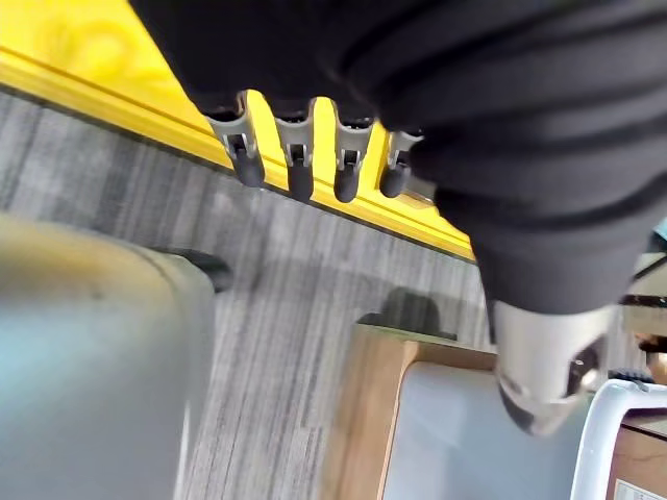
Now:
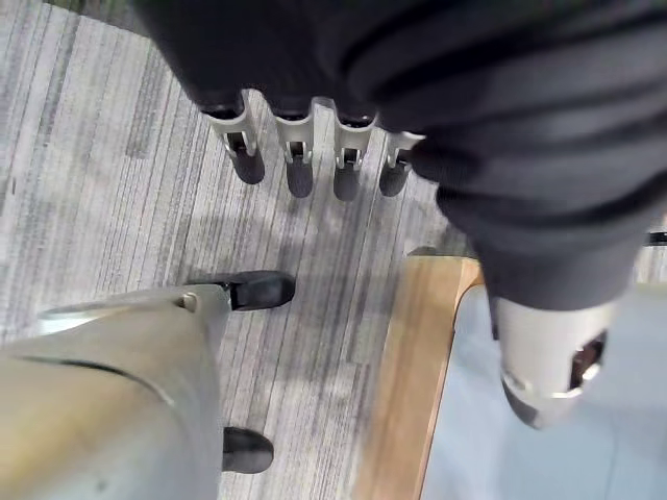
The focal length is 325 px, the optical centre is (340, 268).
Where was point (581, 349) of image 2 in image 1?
on the gripper
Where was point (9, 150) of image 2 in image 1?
out of view
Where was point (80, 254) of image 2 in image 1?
out of view
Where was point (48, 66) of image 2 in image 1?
out of view
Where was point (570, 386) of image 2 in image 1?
on the gripper
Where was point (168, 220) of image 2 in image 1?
hidden
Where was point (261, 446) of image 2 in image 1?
out of view
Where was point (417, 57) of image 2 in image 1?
on the gripper
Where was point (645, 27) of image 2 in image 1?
on the gripper
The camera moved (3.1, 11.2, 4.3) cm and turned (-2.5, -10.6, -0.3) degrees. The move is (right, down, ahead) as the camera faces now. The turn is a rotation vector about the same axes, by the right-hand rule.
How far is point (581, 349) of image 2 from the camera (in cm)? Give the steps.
In image 1: it moves with the camera, so can't triangulate
Depth by eye ≈ 7.5 cm
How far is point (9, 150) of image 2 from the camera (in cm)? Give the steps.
In image 1: out of view, so can't triangulate
Depth by eye ≈ 50.6 cm
